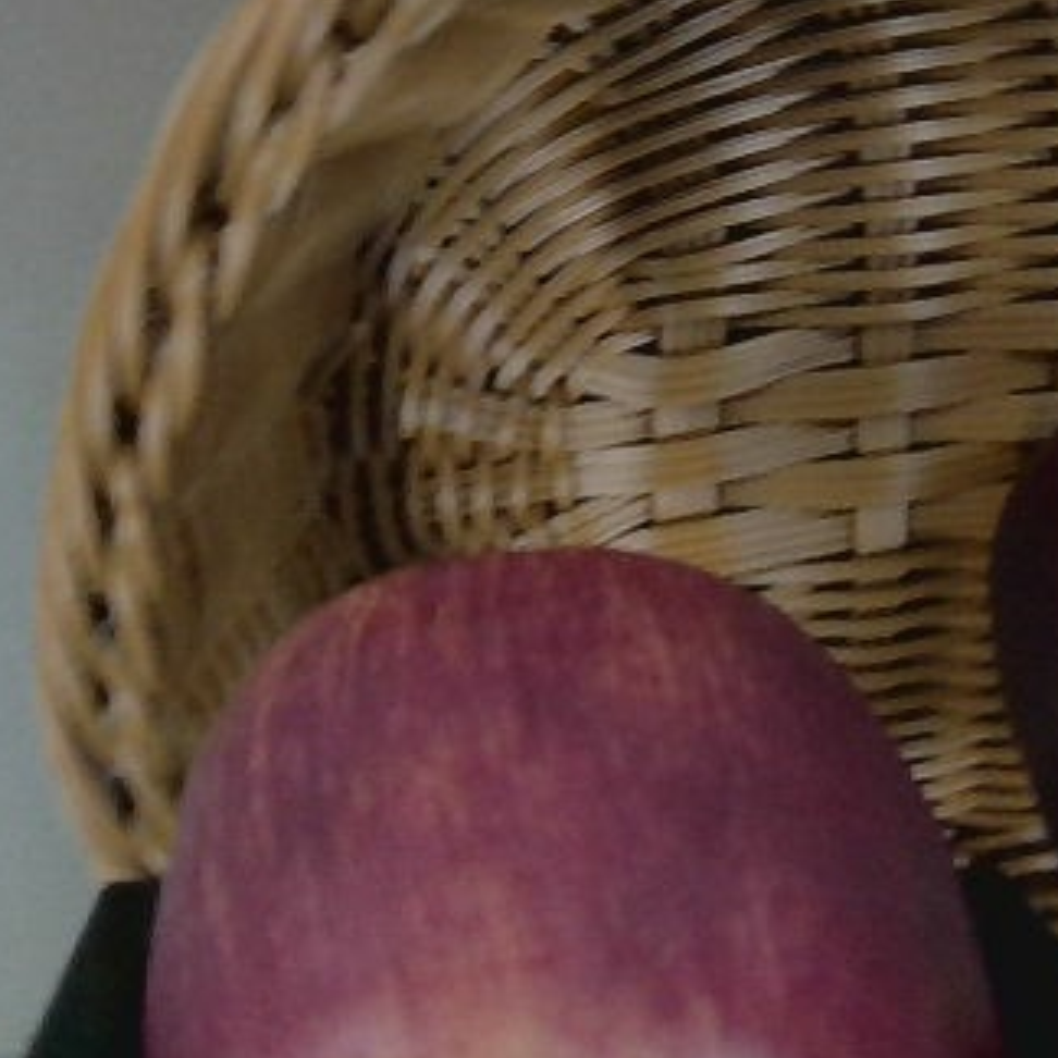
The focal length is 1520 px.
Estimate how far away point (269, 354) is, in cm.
21.5
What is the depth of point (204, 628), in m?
0.213
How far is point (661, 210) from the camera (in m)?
0.240
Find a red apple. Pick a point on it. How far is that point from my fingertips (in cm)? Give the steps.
Where the fingertips would meet: pixel (547, 939), depth ≈ 16.0 cm
Red apple: pixel (563, 870), depth ≈ 10.6 cm
Forward = object depth - fingertip depth = 10.6 - 16.0 = -5.4 cm
Right of the fingertips ≈ -0.3 cm
Down from the fingertips ≈ -2.5 cm
Total distance = √(forward² + right² + down²) = √((-5.4)² + (-0.3)² + (-2.5)²) = 6.0 cm
